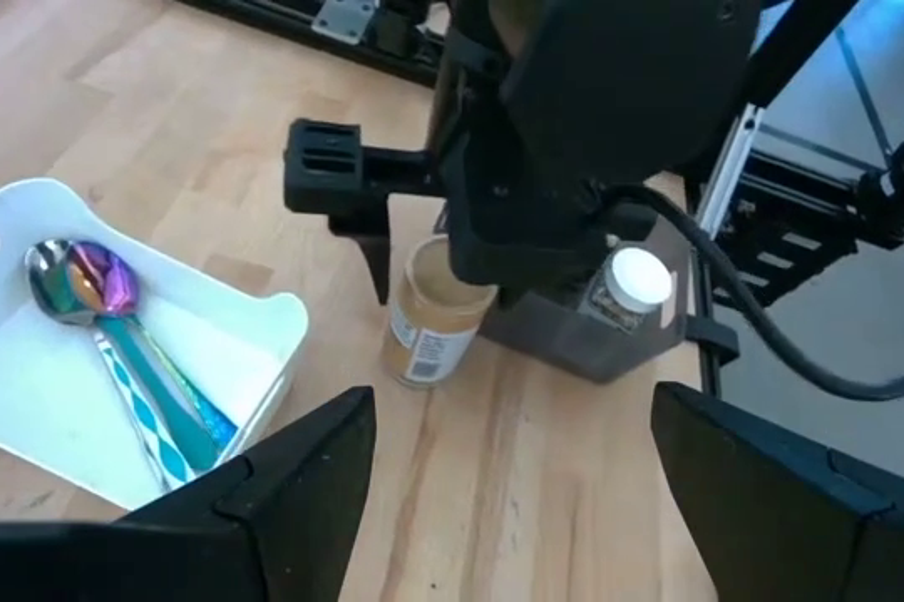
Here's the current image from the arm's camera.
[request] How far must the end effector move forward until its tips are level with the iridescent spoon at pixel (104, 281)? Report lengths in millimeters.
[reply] 234
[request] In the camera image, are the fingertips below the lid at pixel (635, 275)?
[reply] Yep
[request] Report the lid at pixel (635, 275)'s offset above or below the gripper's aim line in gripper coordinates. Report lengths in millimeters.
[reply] down by 49
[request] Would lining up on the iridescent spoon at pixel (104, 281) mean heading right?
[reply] Nope
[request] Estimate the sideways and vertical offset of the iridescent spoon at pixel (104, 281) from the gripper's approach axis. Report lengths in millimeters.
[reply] left by 240, down by 48
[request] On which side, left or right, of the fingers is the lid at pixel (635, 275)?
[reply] right
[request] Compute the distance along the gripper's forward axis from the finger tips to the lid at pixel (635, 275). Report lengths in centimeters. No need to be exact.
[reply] 25
